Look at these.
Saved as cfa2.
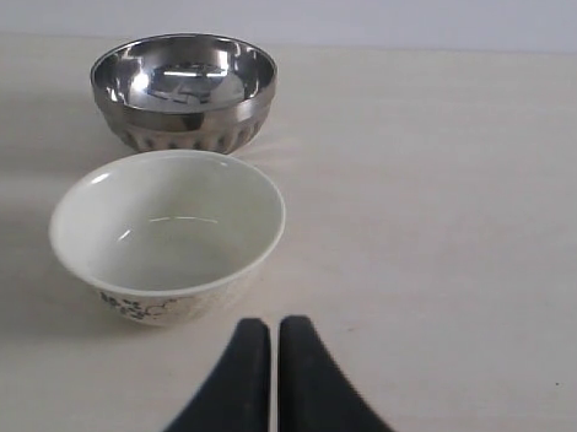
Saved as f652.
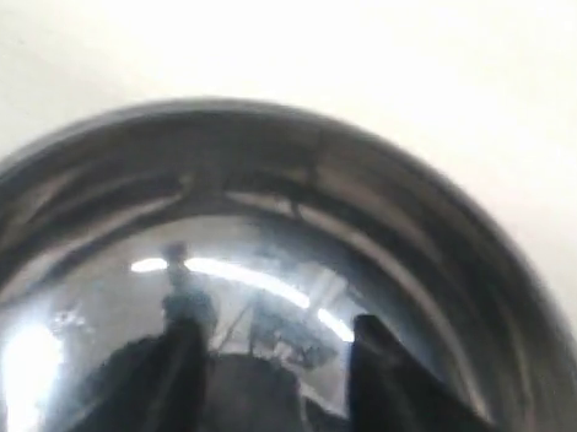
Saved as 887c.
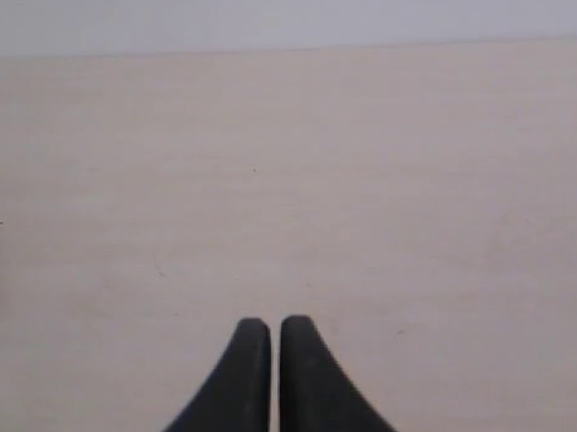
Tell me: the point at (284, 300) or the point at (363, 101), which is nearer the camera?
point at (284, 300)

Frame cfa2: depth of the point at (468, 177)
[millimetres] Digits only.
472

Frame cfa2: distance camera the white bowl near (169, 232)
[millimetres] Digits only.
392

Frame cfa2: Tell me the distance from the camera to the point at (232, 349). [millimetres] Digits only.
101

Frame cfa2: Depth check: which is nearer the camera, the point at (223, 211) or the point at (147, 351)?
point at (147, 351)

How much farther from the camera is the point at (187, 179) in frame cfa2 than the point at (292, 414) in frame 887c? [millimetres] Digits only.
300

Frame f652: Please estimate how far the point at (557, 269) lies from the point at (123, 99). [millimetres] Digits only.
150

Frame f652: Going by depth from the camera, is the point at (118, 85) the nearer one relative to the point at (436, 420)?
No

